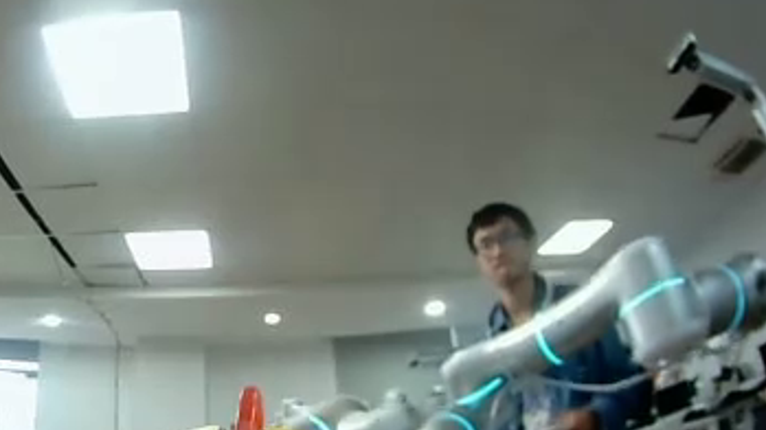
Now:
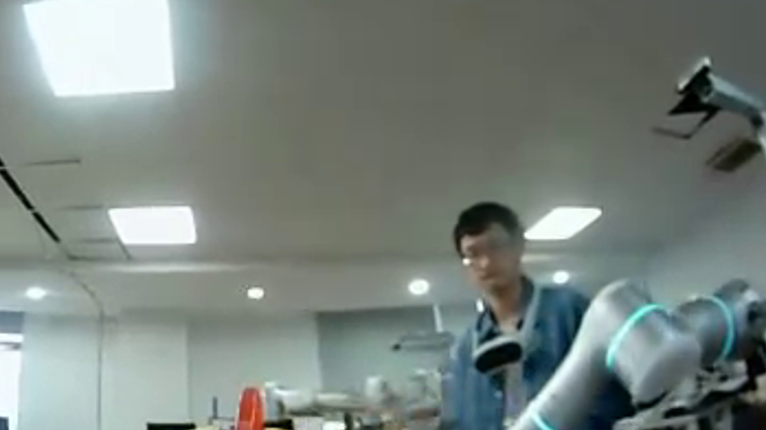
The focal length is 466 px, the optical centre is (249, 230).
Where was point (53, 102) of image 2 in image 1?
[69, 124]
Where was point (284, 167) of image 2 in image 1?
[297, 188]
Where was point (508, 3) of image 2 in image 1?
[508, 14]
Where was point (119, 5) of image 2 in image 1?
[134, 27]
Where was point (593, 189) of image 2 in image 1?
[601, 195]
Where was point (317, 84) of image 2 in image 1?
[327, 103]
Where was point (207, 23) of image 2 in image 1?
[219, 44]
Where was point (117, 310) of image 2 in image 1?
[133, 338]
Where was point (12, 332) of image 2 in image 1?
[28, 360]
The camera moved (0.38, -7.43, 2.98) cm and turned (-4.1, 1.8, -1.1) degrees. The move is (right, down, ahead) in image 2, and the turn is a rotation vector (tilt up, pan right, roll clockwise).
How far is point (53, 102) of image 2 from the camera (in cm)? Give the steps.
Match in image 1: (69, 124)
Lens distortion: too large to triangulate
Estimated depth ≈ 209.6 cm
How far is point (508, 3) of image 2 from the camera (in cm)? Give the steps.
Match in image 1: (508, 14)
Lens distortion: too large to triangulate
Estimated depth ≈ 159.2 cm
